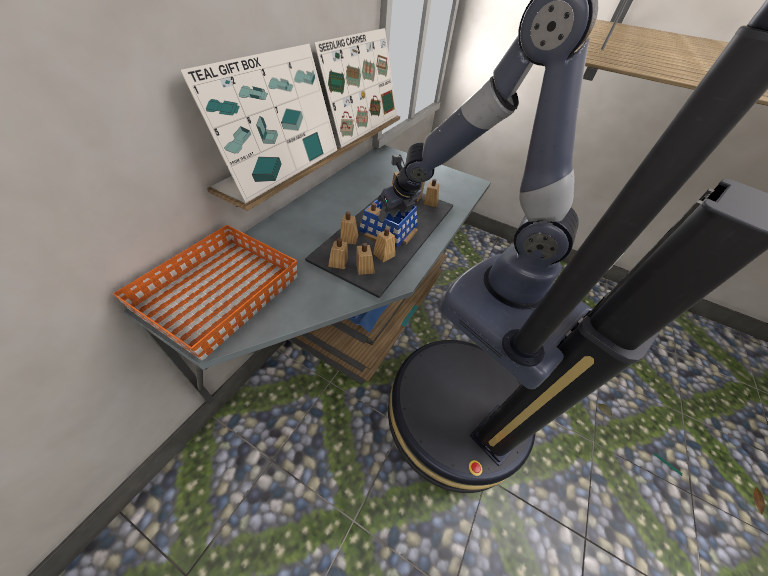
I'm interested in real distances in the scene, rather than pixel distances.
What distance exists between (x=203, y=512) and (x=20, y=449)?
0.62m

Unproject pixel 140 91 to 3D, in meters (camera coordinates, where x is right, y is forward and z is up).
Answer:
(-0.514, 0.656, 0.415)

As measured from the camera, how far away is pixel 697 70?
31.83 inches

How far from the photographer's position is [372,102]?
121.1 centimetres

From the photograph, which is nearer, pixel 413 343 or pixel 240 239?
pixel 240 239

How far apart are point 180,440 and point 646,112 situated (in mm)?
2660

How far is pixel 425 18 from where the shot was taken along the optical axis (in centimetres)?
144.7

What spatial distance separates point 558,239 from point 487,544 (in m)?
1.18

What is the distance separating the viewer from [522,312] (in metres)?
0.75

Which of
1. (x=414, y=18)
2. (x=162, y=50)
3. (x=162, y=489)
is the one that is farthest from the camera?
(x=414, y=18)

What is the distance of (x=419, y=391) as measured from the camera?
126.2 cm

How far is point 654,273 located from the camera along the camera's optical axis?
19.94 inches

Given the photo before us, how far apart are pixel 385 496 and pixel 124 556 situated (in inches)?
35.59

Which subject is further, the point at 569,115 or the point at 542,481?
the point at 542,481

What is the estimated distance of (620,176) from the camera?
5.949 ft

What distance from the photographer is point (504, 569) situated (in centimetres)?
111.3

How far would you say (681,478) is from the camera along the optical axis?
137.0cm

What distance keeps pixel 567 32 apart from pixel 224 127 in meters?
0.72

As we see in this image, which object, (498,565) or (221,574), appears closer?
(221,574)

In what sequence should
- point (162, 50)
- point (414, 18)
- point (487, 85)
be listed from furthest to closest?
point (414, 18) > point (162, 50) > point (487, 85)

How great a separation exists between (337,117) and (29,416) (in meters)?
1.17

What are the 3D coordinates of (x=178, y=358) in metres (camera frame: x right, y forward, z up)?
(-0.675, 1.021, -0.232)

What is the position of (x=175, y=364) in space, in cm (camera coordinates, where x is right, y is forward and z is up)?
(-68.7, 102.3, -25.2)
